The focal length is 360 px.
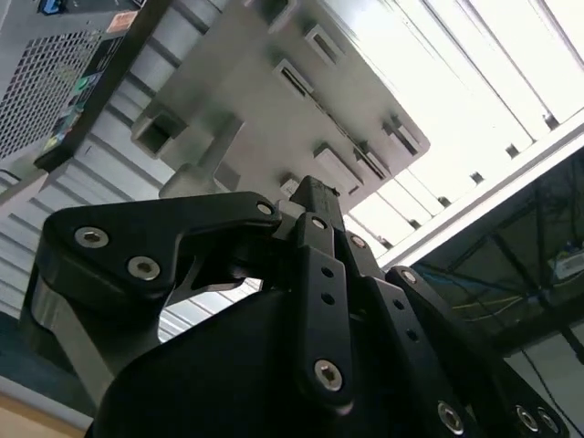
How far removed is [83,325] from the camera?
0.07 metres

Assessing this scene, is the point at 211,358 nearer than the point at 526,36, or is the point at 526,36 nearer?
the point at 211,358

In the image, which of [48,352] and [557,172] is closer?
[48,352]

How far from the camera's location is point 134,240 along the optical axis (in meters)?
0.08

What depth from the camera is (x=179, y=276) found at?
0.10 m

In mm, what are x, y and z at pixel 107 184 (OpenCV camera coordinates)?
(-201, -35, 395)

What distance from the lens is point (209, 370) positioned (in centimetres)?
6.4

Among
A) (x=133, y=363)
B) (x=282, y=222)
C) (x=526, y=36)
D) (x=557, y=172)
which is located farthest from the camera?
(x=557, y=172)

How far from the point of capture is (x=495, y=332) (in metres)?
1.61

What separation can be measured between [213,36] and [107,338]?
11.66 inches

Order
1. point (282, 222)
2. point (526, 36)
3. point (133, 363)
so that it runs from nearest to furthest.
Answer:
point (133, 363) → point (282, 222) → point (526, 36)

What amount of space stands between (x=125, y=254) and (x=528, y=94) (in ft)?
1.23

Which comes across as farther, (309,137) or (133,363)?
(309,137)

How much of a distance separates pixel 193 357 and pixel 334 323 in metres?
0.03

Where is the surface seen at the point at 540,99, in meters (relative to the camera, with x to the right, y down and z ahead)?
(0.229, -0.108, 0.328)

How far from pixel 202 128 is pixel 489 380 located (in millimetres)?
318

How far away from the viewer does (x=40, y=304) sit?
0.08 meters

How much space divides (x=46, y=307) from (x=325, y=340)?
60mm

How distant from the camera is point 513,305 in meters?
1.51

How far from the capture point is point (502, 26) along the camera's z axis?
0.975 ft

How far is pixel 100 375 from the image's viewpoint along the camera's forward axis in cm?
6.6

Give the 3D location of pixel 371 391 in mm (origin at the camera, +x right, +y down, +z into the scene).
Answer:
(17, 36, 74)
